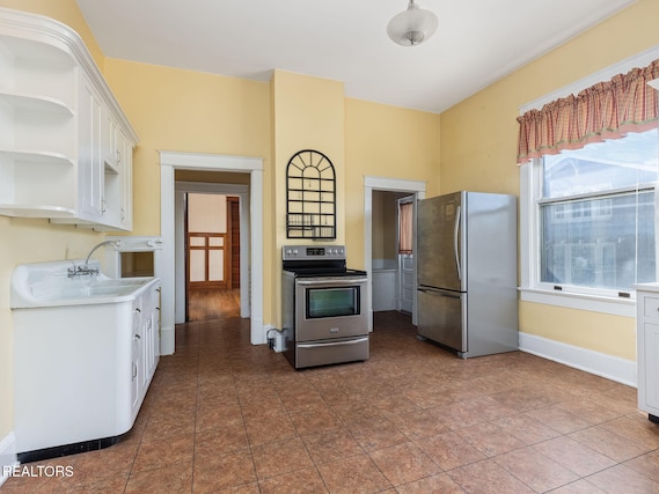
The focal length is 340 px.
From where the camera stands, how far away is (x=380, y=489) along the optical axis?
161 centimetres

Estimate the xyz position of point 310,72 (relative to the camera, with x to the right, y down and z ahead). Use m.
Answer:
(-0.21, -1.99, 3.88)

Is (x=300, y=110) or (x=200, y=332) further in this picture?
(x=200, y=332)

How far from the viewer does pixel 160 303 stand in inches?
147

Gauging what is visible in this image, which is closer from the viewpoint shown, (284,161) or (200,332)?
(284,161)

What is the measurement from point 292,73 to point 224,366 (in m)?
3.24

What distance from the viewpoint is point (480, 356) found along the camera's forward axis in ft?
11.5

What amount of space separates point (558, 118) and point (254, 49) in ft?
10.1

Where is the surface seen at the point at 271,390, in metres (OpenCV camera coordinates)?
(-0.47, 1.16, 2.78)

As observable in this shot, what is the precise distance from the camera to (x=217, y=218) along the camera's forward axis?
8.97 meters

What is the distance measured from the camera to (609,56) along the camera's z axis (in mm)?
2852

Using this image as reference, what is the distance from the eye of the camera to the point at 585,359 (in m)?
3.07

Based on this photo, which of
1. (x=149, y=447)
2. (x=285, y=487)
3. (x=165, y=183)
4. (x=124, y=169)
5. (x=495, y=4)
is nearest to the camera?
(x=285, y=487)

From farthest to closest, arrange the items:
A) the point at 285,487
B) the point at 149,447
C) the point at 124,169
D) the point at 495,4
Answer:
the point at 124,169
the point at 495,4
the point at 149,447
the point at 285,487

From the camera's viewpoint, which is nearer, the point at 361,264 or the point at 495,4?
the point at 495,4

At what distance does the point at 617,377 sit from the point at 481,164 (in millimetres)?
2633

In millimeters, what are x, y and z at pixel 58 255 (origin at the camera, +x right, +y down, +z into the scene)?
(-1872, 56, 2417)

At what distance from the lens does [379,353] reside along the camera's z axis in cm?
369

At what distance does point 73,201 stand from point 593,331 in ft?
13.5

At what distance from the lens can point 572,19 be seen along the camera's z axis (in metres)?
2.90

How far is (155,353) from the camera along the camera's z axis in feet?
10.2

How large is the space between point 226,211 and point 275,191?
18.3 ft

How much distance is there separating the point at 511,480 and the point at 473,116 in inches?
160
